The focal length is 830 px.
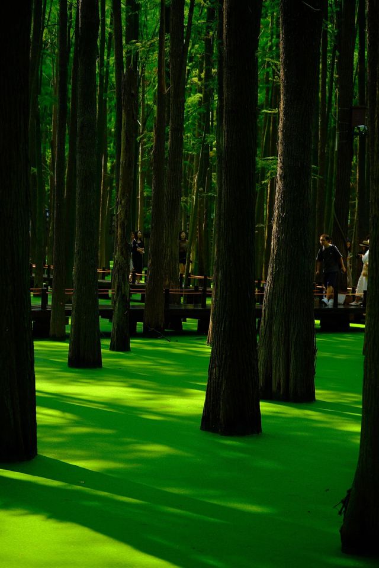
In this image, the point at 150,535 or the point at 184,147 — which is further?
the point at 184,147

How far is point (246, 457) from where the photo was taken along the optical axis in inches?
256

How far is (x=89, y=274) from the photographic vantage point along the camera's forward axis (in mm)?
11070

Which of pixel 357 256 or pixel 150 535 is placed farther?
pixel 357 256

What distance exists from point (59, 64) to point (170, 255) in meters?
4.84

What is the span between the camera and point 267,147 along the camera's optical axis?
24.2 m

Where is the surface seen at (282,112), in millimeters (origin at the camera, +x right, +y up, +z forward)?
(1020, 1881, 9125)

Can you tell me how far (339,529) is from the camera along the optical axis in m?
4.75

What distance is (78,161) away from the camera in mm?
11102

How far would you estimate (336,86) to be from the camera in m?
23.7

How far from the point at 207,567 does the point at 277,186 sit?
5.82 meters

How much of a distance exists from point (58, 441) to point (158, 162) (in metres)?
8.63

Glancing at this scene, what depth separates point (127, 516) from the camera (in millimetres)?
4812

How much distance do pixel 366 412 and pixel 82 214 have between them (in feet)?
23.6

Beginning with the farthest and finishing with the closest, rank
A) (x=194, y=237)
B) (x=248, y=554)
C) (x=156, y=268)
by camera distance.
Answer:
(x=194, y=237)
(x=156, y=268)
(x=248, y=554)

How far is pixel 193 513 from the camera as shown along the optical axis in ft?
16.2

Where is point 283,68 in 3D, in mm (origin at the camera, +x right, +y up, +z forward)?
(1028, 2343, 9086)

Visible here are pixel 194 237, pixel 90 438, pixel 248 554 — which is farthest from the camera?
pixel 194 237

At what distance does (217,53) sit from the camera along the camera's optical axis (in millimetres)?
13531

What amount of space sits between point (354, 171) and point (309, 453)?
99.8ft

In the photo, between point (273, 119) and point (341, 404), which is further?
point (273, 119)

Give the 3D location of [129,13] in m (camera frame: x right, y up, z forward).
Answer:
(-1.05, 4.76, 14.69)

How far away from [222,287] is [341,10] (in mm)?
14210
